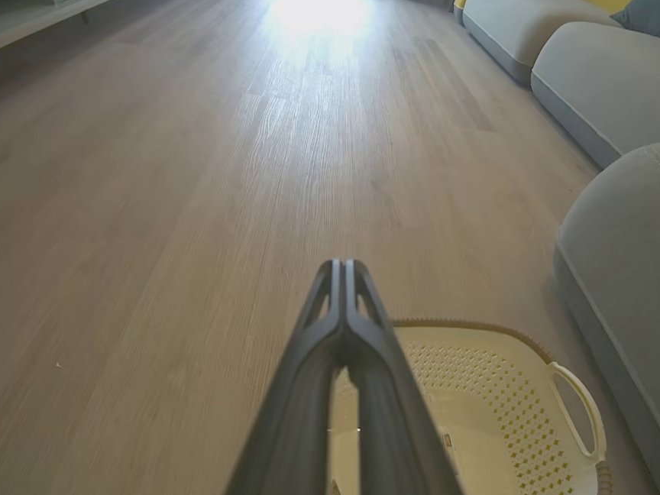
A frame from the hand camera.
How far back from the lens is point (551, 301)? Use inches.
28.3
Along the viewing direction, how far away is point (428, 58)? Use inches.
68.2
What's the distance to point (353, 13) from the camera position? Use inches.
85.5
